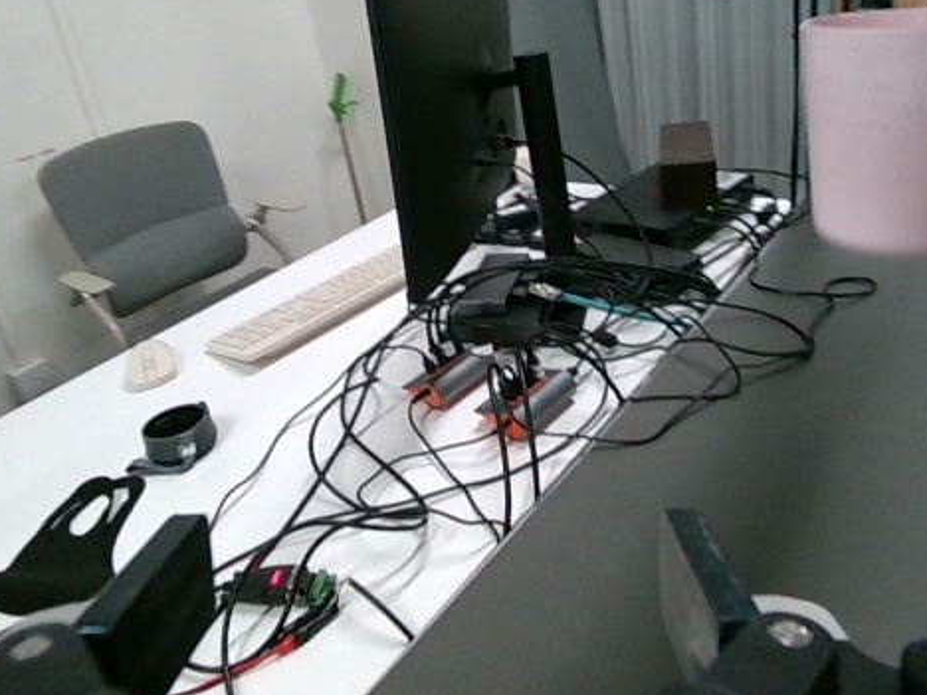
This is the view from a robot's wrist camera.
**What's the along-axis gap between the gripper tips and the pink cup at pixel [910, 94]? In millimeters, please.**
Looking down the gripper's axis, the fingertips are behind the pink cup at pixel [910, 94] by 200 millimeters.

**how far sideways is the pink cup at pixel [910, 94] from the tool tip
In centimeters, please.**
Compared with the fingertips, the pink cup at pixel [910, 94] sits off to the side by 20.5 centimeters to the right.

